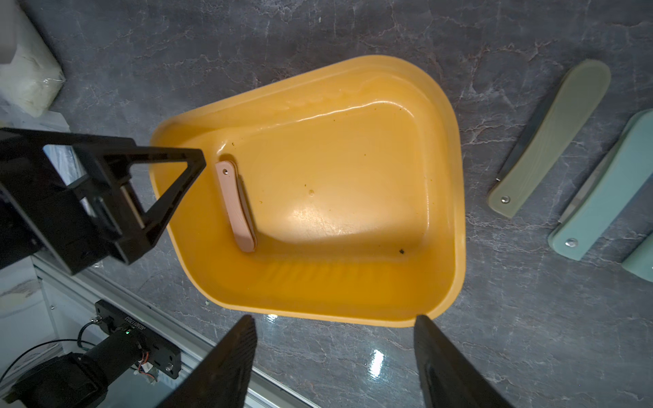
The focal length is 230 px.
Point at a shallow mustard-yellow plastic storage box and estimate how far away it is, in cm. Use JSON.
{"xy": [341, 140], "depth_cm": 20.2}
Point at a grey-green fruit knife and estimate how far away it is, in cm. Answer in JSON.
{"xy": [561, 115], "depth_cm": 15.1}
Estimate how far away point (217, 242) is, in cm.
25.9
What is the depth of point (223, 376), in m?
0.070
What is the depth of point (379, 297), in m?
0.194
